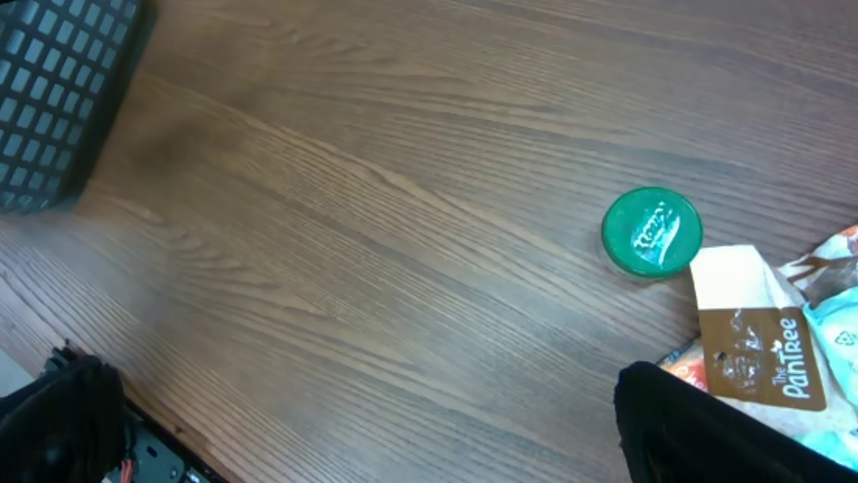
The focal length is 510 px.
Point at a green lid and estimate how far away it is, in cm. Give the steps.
Pixel: (653, 226)
Endpoints: (651, 187), (651, 276)
Span in the image = 276 - 187 = 89 px
Actual span ≈ 6.4 cm
Depth = focal length * actual span / span in the image = 510 * 6.4 / 89 = 36.7 cm
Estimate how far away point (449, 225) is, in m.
0.501
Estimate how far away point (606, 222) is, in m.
0.376
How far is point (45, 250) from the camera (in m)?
0.696
